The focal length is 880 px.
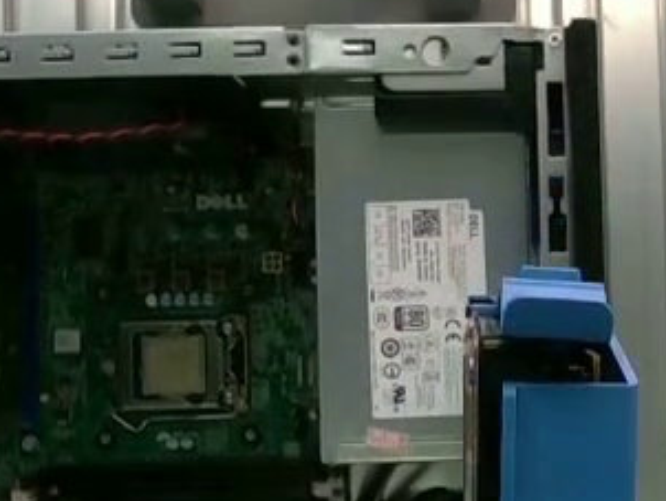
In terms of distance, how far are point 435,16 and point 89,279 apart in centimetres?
22.7

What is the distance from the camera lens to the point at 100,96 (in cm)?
32.7

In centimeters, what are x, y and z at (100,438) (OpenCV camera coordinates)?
(-11.7, 9.6, 47.0)

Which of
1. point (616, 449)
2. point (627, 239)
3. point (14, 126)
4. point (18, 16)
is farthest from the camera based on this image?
point (18, 16)

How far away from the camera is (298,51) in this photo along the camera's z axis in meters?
0.31

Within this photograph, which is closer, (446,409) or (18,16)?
(446,409)

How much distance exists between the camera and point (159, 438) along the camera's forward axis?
0.47m

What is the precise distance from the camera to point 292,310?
1.506 feet

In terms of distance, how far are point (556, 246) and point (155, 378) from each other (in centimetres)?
24.5

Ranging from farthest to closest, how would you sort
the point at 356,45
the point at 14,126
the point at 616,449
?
1. the point at 14,126
2. the point at 356,45
3. the point at 616,449

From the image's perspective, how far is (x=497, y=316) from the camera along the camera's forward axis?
0.429 feet

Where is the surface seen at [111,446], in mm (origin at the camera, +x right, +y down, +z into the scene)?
(-111, 101, 470)

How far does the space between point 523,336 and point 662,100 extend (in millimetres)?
375

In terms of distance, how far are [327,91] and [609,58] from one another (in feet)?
0.70

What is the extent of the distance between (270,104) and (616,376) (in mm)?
263

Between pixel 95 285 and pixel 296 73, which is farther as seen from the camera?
pixel 95 285

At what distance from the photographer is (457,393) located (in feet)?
1.01

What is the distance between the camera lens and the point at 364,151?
317 mm

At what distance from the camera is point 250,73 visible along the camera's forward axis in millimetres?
309

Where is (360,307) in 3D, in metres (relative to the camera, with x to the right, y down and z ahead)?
(0.011, 0.021, 0.315)

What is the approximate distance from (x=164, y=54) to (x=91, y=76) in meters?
0.03

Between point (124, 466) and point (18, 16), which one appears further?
point (18, 16)

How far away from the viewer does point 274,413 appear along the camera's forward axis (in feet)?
1.51
